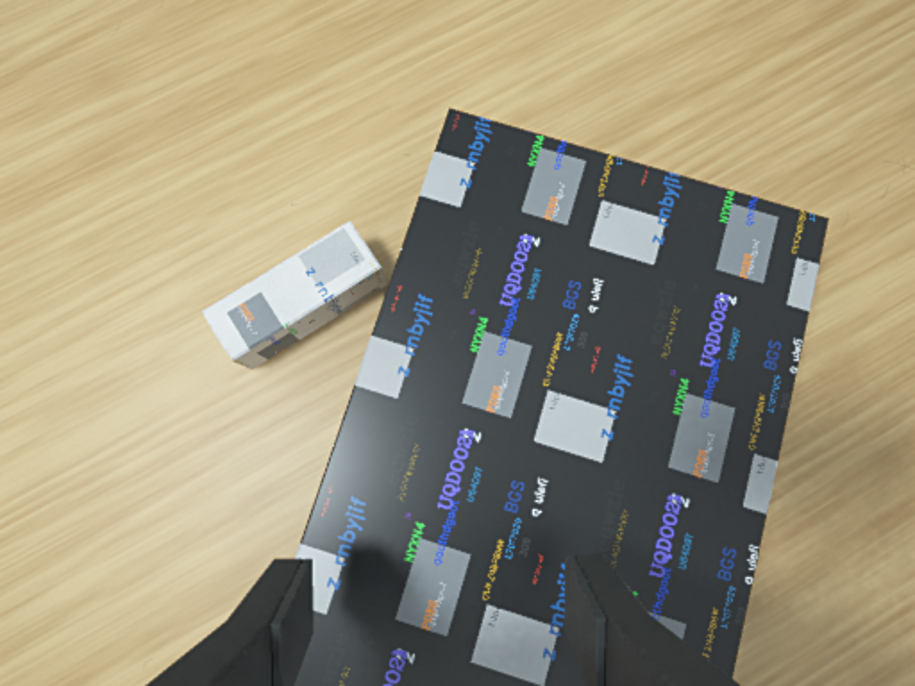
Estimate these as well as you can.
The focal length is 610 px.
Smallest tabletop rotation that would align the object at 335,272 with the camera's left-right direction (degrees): 34 deg
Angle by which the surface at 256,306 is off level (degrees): 0 deg
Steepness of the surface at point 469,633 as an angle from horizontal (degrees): 0 deg
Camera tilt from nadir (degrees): 10 deg
